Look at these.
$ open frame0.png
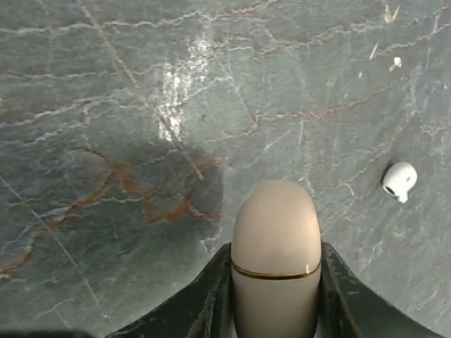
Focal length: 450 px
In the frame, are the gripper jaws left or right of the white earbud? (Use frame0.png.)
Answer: left
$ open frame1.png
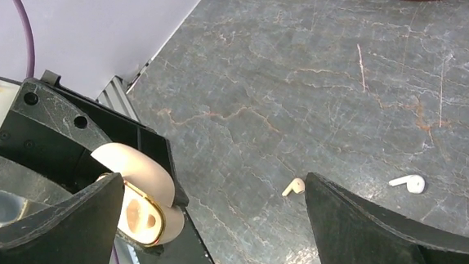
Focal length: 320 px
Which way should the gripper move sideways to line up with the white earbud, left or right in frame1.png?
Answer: right
